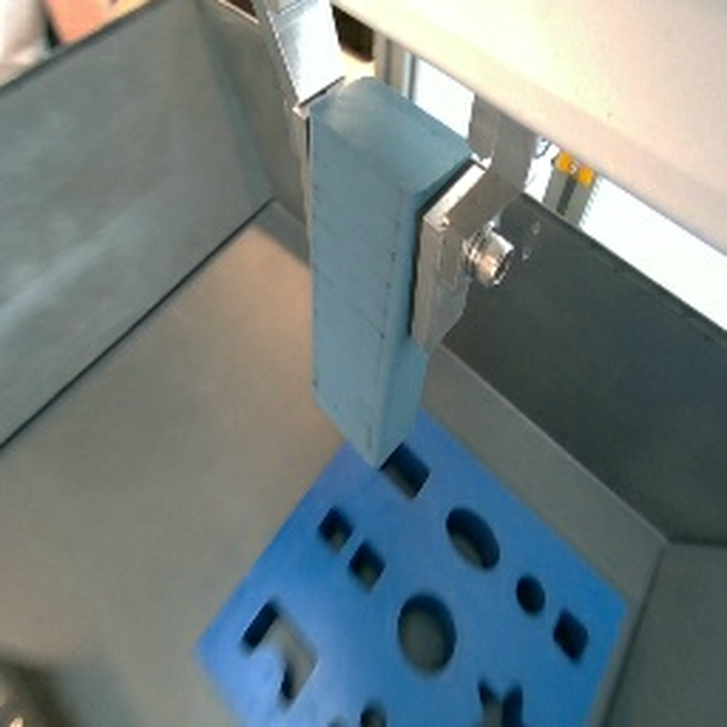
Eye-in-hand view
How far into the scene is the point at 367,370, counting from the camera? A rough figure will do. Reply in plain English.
The point at 367,370 sits about 15 cm away.
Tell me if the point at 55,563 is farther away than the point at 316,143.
Yes.
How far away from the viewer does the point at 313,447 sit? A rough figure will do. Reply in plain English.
Around 43 cm.
